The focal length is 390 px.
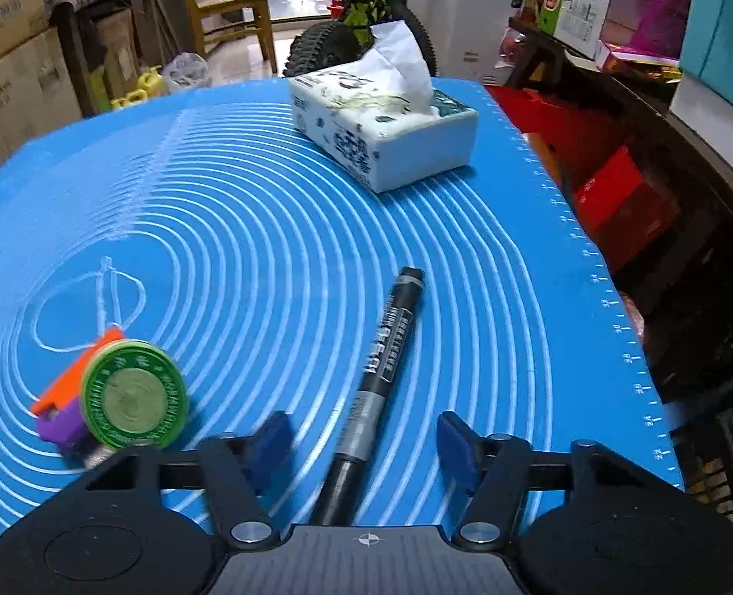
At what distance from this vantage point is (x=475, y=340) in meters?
0.192

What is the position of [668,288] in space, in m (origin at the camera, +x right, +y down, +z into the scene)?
(0.487, -0.027, 0.489)

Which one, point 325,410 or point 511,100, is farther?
point 511,100

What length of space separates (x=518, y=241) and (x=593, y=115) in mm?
747

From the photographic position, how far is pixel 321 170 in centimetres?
28.3

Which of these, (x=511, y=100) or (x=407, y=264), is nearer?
(x=407, y=264)

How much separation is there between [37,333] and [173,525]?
0.235 m

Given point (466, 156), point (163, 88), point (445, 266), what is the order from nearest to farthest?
point (445, 266) → point (466, 156) → point (163, 88)

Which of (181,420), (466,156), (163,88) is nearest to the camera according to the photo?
(181,420)

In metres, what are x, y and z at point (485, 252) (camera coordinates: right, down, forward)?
(0.073, -0.029, 0.231)

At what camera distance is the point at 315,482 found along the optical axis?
0.483ft

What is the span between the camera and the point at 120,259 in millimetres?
229

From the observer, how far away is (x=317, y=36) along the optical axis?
488 millimetres

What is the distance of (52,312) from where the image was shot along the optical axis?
0.202m

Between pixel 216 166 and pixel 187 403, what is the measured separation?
21.4 cm

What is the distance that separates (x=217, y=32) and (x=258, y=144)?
190.1 cm

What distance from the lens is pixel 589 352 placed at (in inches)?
7.40

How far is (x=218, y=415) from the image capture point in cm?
16.4

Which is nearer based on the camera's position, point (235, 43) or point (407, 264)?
point (407, 264)

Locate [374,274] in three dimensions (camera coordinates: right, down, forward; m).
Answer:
(0.004, -0.013, 0.219)

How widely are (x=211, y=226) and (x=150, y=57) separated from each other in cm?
170.8

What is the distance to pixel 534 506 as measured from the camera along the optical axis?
13.5cm

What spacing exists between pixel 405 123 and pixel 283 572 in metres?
0.243
